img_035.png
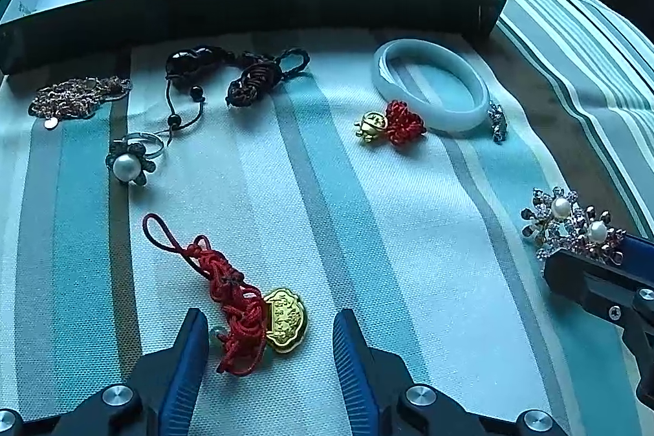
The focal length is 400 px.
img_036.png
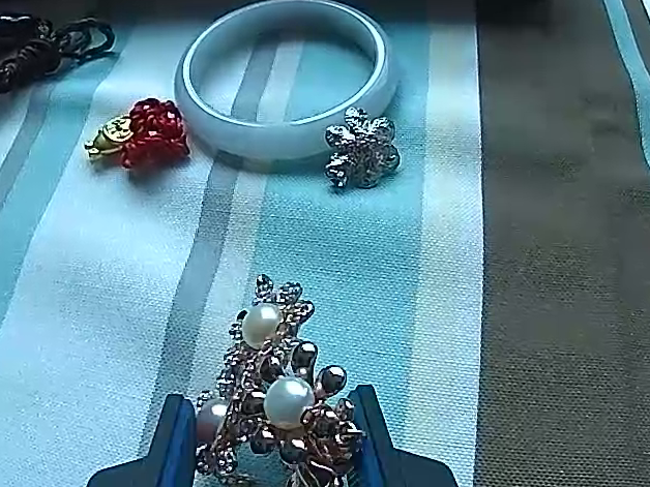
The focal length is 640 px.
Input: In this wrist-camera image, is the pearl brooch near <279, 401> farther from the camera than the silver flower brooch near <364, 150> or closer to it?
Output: closer
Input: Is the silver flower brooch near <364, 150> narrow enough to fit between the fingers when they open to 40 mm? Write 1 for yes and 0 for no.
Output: 1
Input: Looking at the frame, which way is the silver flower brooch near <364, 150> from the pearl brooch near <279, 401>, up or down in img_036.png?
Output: up
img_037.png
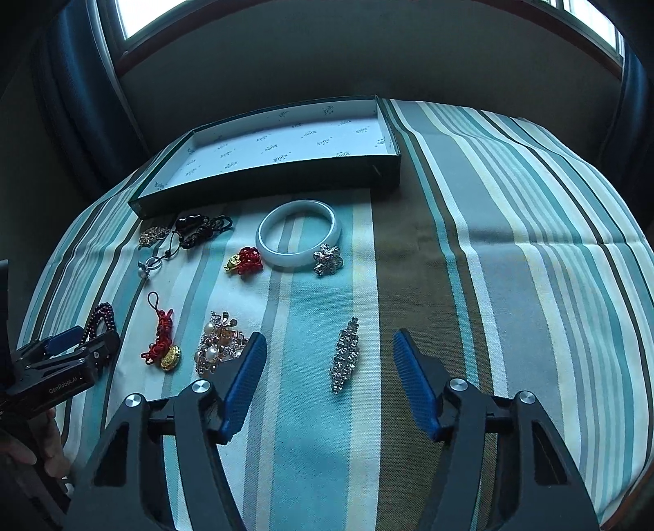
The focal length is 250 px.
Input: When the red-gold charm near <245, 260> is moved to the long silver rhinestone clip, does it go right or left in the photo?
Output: right
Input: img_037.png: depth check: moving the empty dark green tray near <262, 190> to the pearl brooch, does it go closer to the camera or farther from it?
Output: closer
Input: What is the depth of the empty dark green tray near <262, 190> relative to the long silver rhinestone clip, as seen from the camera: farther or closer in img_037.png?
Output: farther
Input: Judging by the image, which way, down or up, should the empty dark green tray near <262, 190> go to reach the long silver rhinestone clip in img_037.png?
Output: down
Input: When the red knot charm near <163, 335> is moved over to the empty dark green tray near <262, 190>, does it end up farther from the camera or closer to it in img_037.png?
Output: farther
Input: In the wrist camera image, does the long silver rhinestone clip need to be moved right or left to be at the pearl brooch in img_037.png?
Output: left
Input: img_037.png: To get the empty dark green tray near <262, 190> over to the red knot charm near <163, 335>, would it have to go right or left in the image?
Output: left
